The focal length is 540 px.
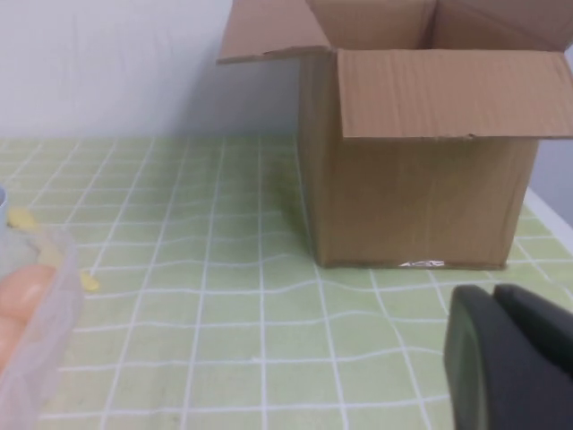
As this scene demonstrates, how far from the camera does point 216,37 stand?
69.4cm

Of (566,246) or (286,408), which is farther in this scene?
(566,246)

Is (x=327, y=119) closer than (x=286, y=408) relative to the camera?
No

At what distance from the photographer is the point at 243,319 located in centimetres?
40.1

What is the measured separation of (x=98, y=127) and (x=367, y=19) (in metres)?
0.385

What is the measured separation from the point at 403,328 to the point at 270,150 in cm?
36.4

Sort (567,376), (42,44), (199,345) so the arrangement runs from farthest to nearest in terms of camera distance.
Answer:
(42,44) → (199,345) → (567,376)

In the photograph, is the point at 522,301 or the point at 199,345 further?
the point at 199,345

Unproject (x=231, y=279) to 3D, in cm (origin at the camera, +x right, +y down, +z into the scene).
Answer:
(-4.0, 4.8, 44.6)

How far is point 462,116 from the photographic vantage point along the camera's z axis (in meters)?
0.342

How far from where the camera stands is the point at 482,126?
337mm

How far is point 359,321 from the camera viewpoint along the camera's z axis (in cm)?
39.7

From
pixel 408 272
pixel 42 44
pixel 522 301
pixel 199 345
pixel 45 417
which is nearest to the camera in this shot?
pixel 522 301

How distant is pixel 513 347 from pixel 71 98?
0.738m

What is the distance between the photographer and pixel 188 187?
1.984ft

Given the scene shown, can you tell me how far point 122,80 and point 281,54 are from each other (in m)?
0.445

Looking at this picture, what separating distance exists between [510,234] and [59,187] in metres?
0.468

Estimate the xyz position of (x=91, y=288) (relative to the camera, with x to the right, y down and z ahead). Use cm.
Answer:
(-15.2, 5.4, 44.0)

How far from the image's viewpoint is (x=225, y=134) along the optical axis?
0.756m

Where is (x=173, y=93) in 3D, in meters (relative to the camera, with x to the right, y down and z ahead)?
(-0.142, -0.171, 0.728)

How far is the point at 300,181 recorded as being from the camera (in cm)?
61.3

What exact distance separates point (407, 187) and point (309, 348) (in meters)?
0.149

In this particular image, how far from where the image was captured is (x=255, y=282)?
442mm
